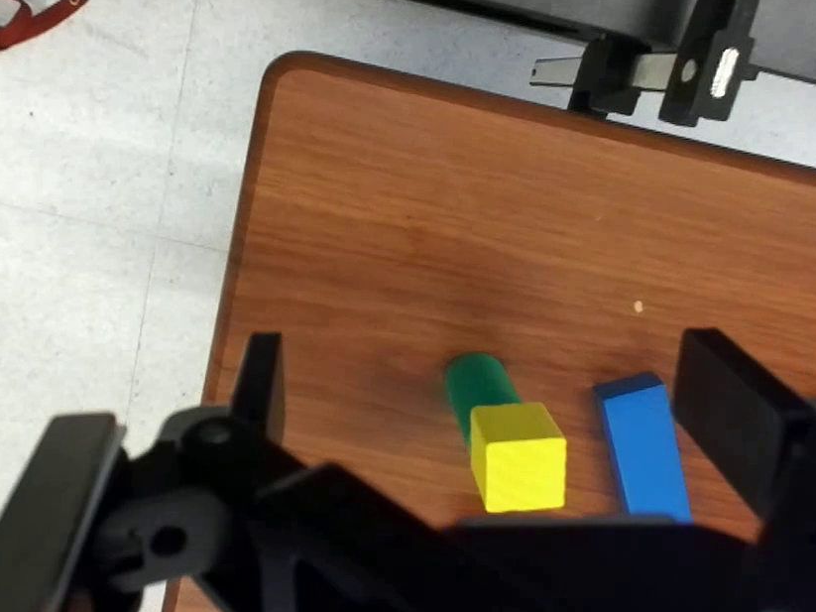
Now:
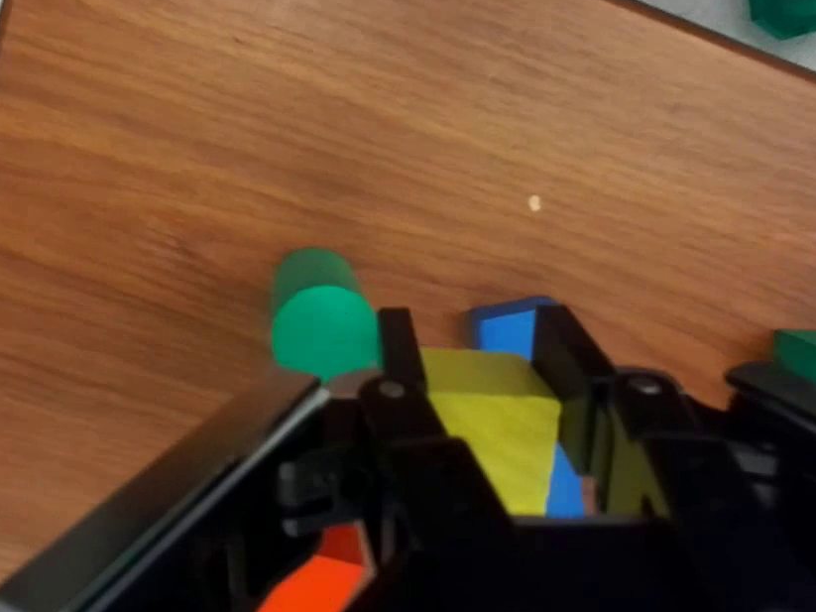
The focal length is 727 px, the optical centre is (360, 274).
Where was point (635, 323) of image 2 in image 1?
hidden
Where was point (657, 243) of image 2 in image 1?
[737, 326]
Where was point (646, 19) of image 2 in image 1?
[718, 165]
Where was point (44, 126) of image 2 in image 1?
[277, 290]
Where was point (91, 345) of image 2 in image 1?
[317, 433]
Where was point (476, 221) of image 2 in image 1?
[592, 324]
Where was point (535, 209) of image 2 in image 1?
[639, 311]
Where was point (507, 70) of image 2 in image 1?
[610, 215]
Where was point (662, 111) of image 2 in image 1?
[736, 230]
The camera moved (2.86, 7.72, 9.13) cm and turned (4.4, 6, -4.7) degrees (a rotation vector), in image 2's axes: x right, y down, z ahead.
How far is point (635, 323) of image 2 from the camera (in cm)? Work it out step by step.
Match in image 1: hidden, so can't triangulate
Depth ≈ 27.7 cm
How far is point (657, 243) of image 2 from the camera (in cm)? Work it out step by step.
Match in image 1: (737, 326)
Lens distortion: small
With the camera's turn undone = (737, 326) rotated by (-4.4, -6, 4.7) degrees = (641, 405)
Disparity in y = 405 − 243 = 162 px
Pixels from centre = 405 − 274 = 131 px
Depth = (focal length × move down − pixels from centre × move ahead) / disparity = (727 × 7.72 − 131 × 9.13) / 162 = (5612.44 − 1196.03) / 162 = 4416.41 / 162 = 27.3 cm
